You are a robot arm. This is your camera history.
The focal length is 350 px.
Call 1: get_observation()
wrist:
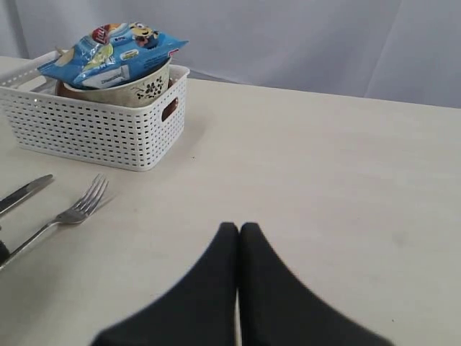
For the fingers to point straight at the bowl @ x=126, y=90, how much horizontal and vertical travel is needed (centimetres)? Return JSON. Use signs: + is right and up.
{"right_cm": -11.0, "up_cm": 0.7}
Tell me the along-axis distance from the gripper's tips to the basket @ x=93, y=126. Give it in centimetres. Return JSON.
{"answer_cm": 30.1}
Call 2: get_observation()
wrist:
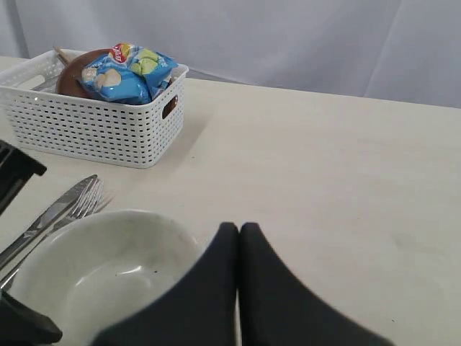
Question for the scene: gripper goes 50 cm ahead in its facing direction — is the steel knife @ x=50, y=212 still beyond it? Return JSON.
{"answer": false}
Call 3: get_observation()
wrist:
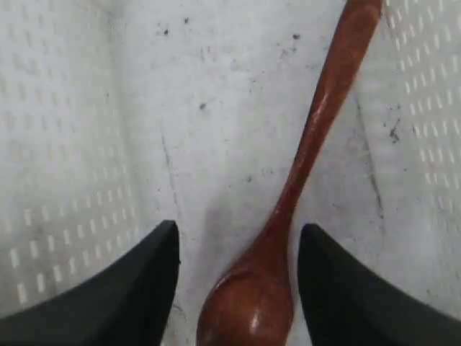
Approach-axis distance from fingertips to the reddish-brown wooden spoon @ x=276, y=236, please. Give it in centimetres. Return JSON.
{"answer_cm": 3.2}
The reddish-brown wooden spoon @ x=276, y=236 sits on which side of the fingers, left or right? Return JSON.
{"answer": "right"}
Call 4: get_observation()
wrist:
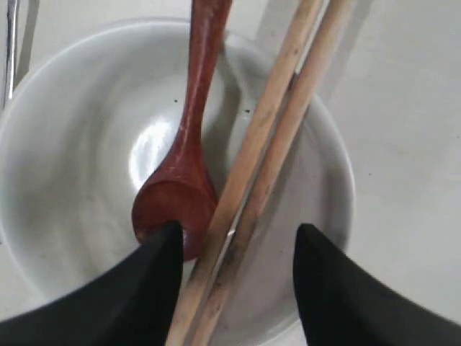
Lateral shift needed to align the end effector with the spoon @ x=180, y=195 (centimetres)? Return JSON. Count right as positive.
{"right_cm": -2.2}
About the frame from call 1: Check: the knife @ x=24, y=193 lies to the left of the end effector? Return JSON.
{"answer": true}
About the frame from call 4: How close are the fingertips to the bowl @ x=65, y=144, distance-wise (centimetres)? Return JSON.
{"answer_cm": 8.4}
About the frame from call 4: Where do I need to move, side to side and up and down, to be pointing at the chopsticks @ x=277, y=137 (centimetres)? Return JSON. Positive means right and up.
{"right_cm": 1.5, "up_cm": 3.7}
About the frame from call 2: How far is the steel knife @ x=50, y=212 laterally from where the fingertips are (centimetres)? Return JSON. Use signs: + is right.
{"right_cm": -19.0}
